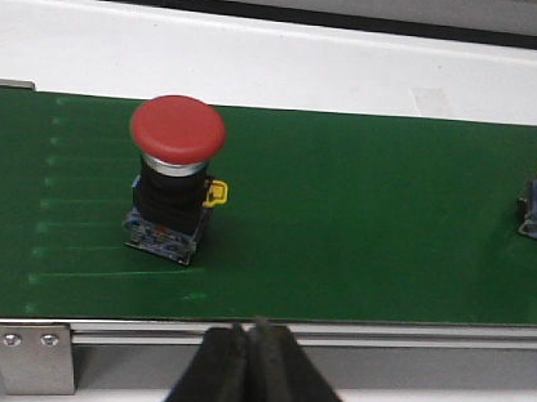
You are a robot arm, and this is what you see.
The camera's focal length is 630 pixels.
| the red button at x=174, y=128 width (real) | 3.9cm |
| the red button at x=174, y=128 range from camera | 25.8cm |
